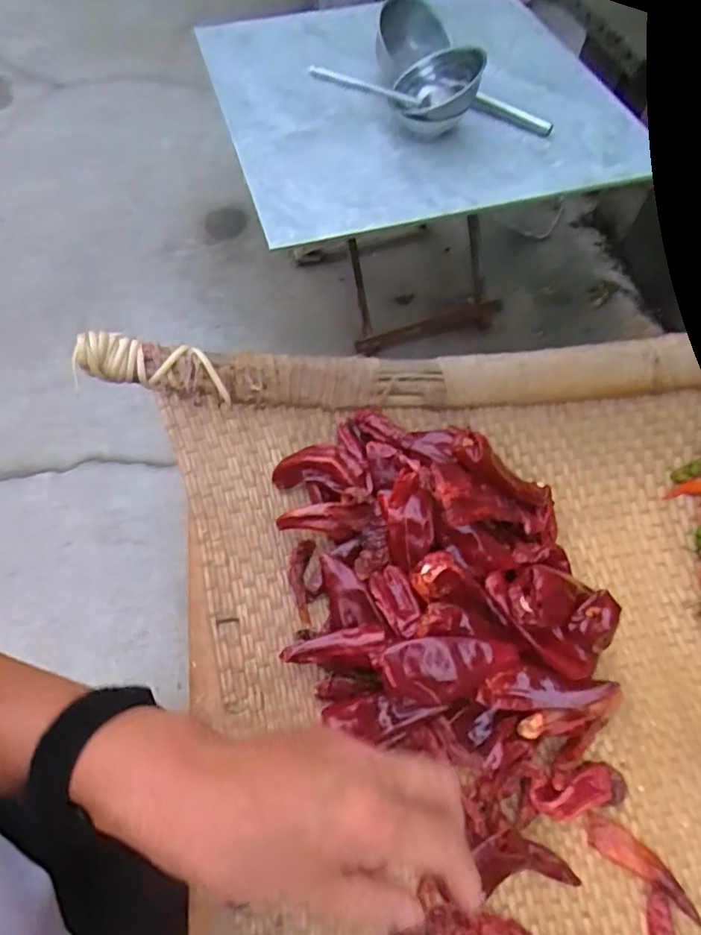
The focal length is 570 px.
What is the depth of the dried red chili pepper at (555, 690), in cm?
37.3
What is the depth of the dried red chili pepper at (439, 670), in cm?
36.0
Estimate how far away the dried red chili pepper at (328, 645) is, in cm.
37.4
